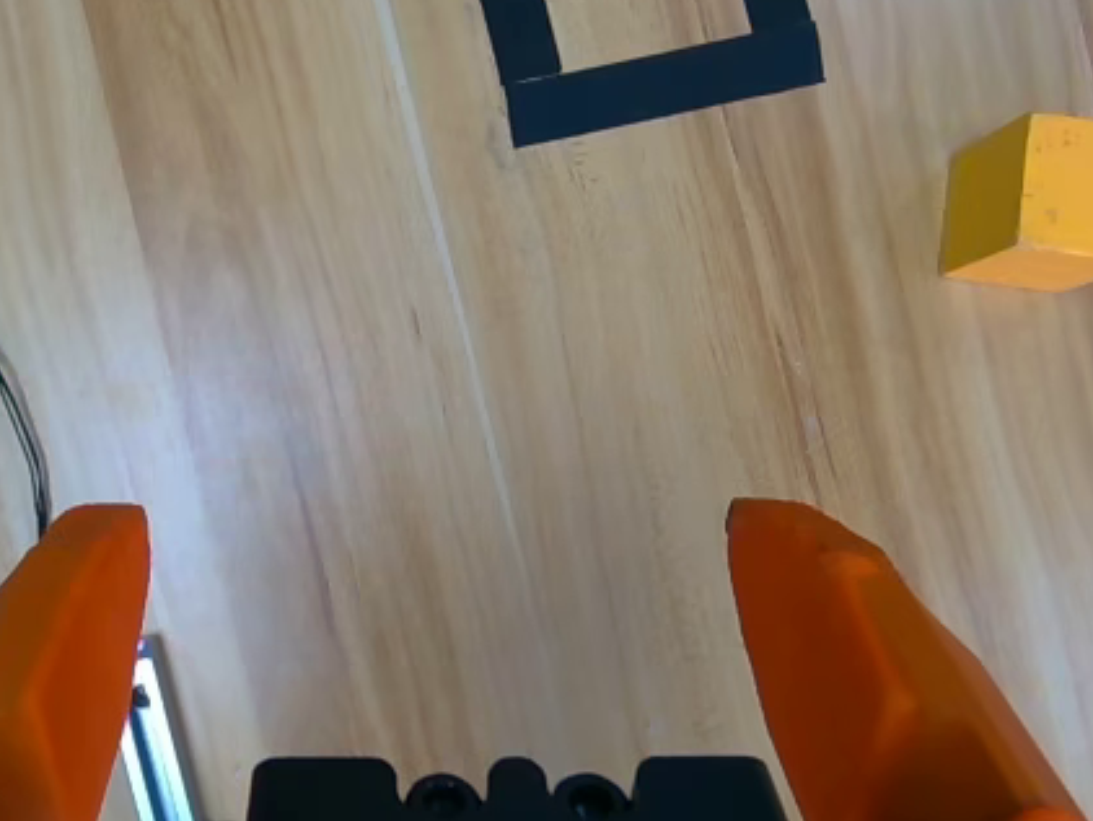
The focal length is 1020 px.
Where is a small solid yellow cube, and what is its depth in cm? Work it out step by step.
Pixel: (1055, 198)
Opposite edges: (1042, 287), (1064, 117)
Size in pixels = sqrt((1064 - 1042)**2 + (287 - 117)**2) = 171 px
Real size ~ 5.1 cm
Distance from the camera = focal length * real size / size in pixels = 1020 * 5.1 / 171 = 30.4 cm
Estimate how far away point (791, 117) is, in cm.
32.0
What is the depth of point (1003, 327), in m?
0.324
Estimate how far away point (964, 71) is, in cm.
32.3
